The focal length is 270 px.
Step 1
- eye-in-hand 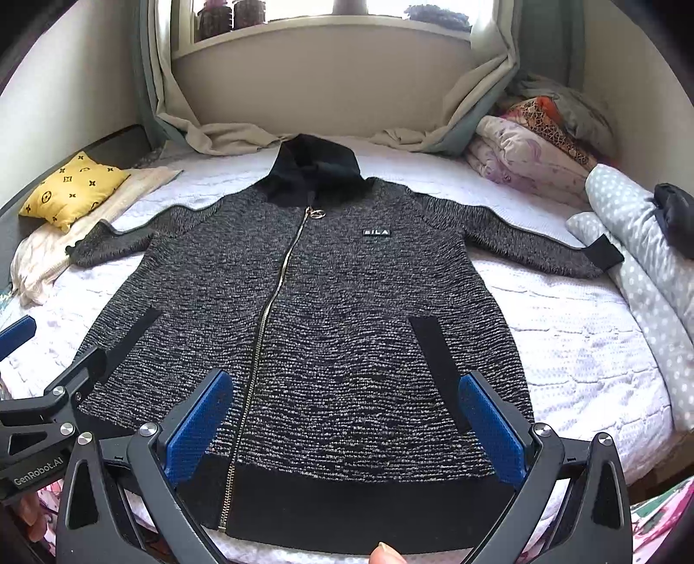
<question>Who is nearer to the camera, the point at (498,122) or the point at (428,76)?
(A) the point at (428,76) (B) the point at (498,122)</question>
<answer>(B)</answer>
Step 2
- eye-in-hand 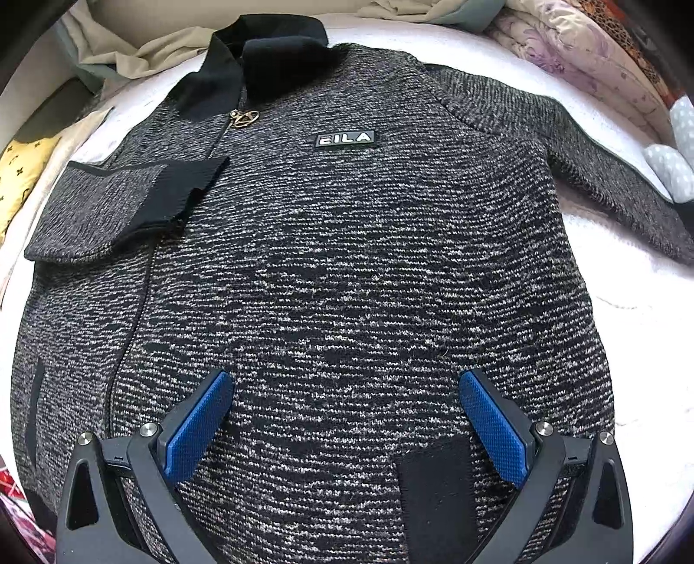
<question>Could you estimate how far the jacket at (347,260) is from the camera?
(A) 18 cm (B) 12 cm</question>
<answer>(B)</answer>
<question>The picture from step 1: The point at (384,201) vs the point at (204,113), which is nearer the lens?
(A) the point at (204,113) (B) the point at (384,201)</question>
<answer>(B)</answer>
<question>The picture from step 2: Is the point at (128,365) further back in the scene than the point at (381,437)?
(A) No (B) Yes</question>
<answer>(B)</answer>
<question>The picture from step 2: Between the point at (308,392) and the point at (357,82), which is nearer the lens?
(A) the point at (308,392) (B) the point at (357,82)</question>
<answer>(A)</answer>
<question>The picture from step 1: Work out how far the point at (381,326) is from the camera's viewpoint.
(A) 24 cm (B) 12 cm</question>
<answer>(A)</answer>
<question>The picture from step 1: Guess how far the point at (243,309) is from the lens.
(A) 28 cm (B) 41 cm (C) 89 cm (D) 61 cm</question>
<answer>(A)</answer>
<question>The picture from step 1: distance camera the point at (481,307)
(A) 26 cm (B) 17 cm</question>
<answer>(A)</answer>
